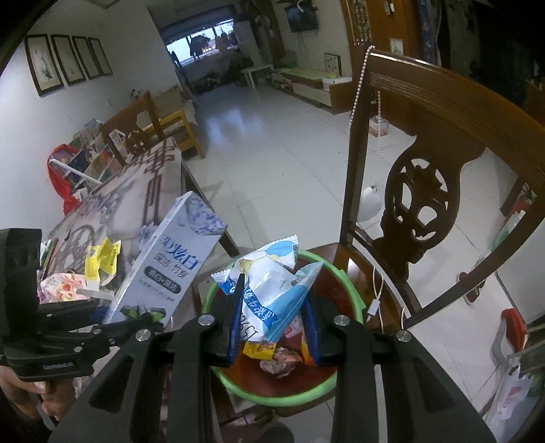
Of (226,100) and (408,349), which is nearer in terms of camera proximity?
(408,349)

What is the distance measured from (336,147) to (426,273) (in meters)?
1.256

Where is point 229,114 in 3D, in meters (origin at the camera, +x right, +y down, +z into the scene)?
(-0.668, -1.756, 2.809)

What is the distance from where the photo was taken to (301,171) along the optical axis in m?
1.554

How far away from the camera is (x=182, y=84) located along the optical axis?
9.195 ft

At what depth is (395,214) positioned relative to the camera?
0.387 metres

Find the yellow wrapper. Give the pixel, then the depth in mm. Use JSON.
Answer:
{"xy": [102, 256], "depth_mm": 294}

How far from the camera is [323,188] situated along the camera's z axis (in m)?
1.388

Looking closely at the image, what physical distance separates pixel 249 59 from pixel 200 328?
17.194ft

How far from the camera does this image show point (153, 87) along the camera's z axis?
8.224ft

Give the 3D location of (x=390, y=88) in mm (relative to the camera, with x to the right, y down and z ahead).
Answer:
(202, -243, 257)

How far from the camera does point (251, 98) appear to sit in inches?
122.84

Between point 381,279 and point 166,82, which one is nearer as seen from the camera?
point 381,279

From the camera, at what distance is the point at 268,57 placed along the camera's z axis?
3332 mm

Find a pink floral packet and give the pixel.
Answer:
(61, 290)

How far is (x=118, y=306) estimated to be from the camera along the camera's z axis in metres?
0.122

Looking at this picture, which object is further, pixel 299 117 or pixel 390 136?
pixel 299 117

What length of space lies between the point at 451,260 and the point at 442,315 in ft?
1.066

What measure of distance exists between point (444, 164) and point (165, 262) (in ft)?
1.276
